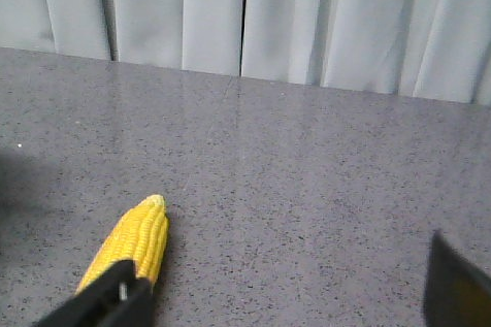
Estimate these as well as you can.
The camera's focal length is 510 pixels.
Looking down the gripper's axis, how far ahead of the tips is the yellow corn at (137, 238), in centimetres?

24.2 centimetres.

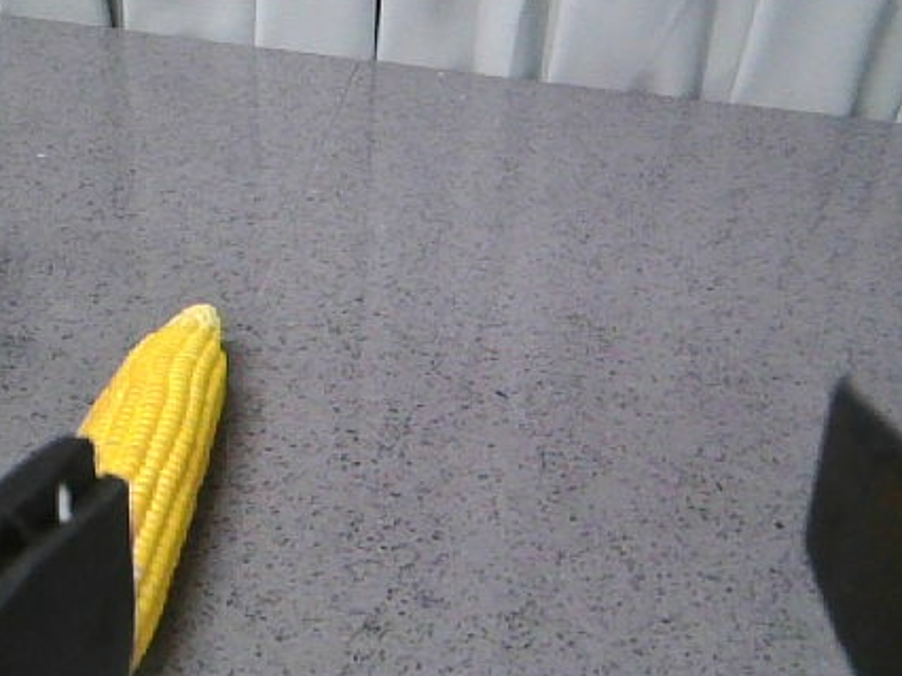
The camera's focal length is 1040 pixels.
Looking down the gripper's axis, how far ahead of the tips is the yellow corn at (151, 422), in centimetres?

22.5 centimetres.

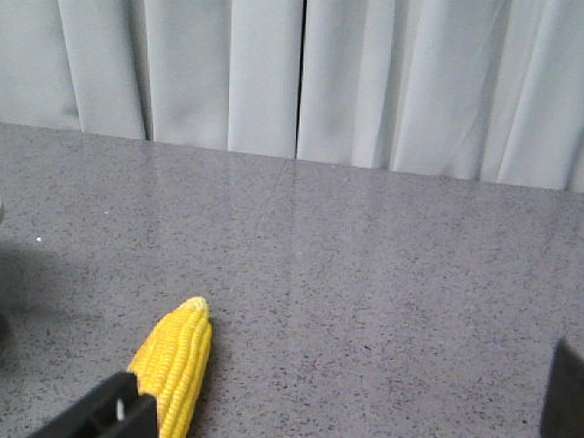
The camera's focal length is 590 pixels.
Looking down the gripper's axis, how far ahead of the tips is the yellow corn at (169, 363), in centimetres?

22.7 centimetres.

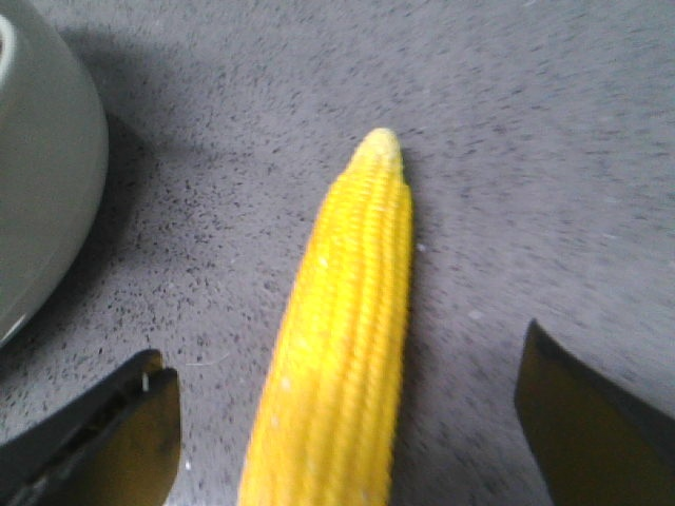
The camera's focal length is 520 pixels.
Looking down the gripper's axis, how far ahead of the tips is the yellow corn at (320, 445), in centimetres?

4.2 centimetres.

